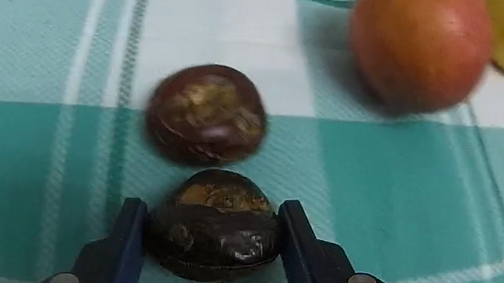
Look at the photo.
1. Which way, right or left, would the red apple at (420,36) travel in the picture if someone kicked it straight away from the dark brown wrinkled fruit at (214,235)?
right
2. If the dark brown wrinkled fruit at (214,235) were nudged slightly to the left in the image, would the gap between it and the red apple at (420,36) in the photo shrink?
no
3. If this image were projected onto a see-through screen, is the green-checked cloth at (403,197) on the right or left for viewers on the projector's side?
right
